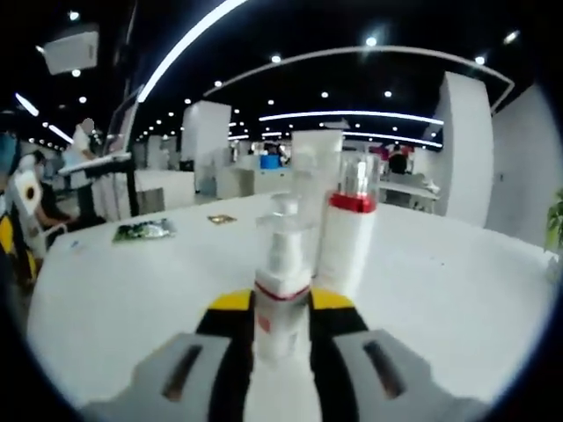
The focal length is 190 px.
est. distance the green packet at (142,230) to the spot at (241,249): 0.25 m
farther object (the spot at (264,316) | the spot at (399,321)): the spot at (399,321)
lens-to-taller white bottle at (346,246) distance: 0.15 m
